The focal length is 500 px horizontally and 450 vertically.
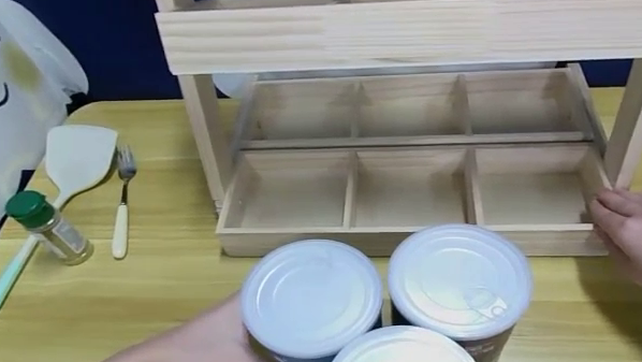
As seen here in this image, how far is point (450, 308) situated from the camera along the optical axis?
13.49 inches

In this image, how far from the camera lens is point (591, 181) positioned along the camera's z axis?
52.7 cm

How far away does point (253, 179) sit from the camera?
617mm

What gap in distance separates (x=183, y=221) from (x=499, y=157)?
0.37 meters

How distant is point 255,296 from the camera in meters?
0.36

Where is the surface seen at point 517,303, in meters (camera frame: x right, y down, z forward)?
(0.137, 0.095, 0.336)

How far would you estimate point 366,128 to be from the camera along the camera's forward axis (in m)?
0.69

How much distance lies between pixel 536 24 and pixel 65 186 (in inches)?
21.96

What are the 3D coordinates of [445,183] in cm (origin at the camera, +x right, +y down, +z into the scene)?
(14.4, 0.4, 57.8)

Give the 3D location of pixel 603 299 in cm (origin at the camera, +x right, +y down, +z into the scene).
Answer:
(27.0, 12.4, 45.4)

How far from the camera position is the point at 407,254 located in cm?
36.9

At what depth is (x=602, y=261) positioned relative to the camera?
479 millimetres

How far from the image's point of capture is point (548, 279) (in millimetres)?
477

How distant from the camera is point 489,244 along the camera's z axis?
36.6cm
